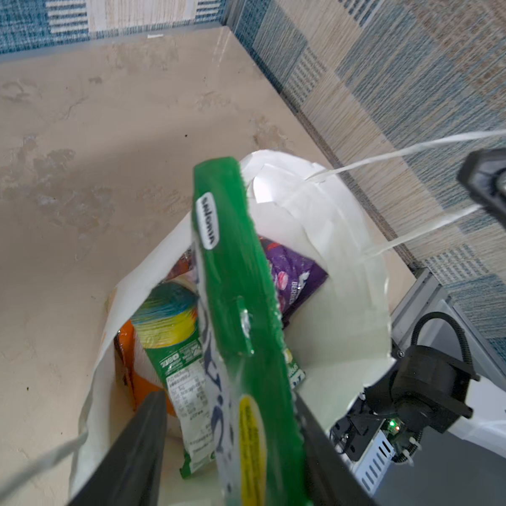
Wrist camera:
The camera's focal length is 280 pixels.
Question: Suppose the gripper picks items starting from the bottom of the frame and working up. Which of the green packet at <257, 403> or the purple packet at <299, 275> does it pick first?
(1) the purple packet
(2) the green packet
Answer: 2

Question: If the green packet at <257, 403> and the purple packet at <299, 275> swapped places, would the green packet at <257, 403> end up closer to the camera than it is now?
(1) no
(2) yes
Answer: 1

